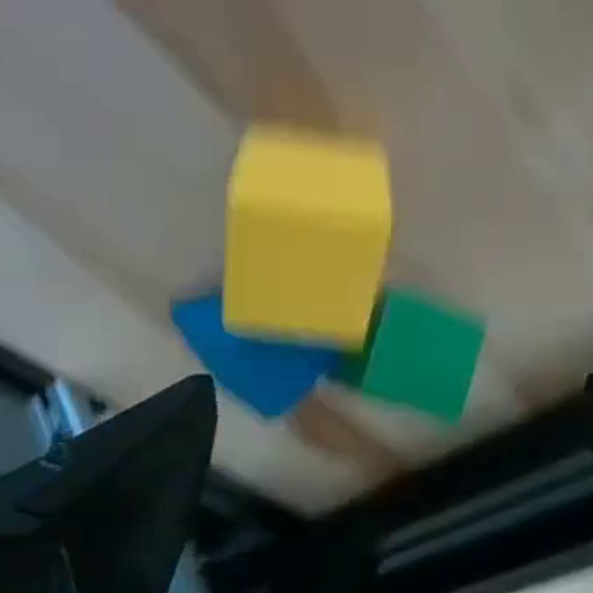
To check whether a tray fits between them, you run a ruler from the yellow block at 308,258 toward the green block at 424,355. Which way in the picture does it point, right or left?
Answer:
right
Suppose a light puff of air blows the green block at 424,355 slightly toward the camera's right. Do the green block at 424,355 and the blue block at 256,367 end up closer together or further apart?
Answer:
further apart
Counting pixel rows from the top of the image, which of the yellow block at 308,258 or the green block at 424,355 has the higher row index?
Answer:
the green block
If someone viewed this photo upside down, would the yellow block at 308,258 look lower than the green block at 424,355 to them?
Answer:
yes
